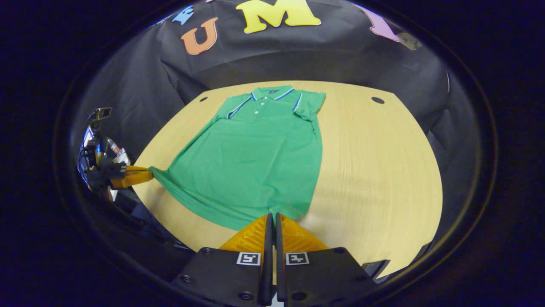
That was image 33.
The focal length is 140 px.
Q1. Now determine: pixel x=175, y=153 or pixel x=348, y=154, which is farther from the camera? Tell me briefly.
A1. Pixel x=175, y=153, it's more distant.

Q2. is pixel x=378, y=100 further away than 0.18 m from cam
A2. Yes

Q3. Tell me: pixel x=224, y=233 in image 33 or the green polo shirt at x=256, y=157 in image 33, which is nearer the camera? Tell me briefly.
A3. It looks like pixel x=224, y=233 in image 33 is nearer.

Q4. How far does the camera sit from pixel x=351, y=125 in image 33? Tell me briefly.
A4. Its depth is about 0.308 m.

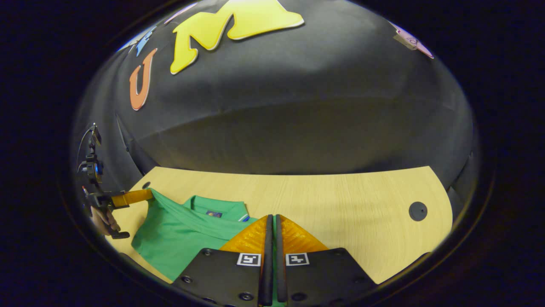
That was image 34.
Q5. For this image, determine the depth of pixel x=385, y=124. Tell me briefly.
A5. Looks like 0.182 m.

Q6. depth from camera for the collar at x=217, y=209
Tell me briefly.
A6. Roughly 0.241 m.

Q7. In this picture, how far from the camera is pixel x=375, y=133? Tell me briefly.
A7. That's 0.201 m.

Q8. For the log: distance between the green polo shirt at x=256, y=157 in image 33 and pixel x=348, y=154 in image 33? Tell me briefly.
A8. Around 0.202 m.

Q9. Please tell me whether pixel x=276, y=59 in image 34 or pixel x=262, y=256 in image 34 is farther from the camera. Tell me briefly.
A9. Pixel x=276, y=59 in image 34.

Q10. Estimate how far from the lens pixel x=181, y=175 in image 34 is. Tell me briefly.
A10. Depth: 0.392 m.

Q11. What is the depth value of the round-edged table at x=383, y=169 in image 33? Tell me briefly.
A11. It's about 0.215 m away.

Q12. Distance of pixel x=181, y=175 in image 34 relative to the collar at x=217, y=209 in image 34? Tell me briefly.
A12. I'd say 0.259 m.

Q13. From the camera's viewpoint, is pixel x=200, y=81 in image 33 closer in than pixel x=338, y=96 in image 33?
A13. No

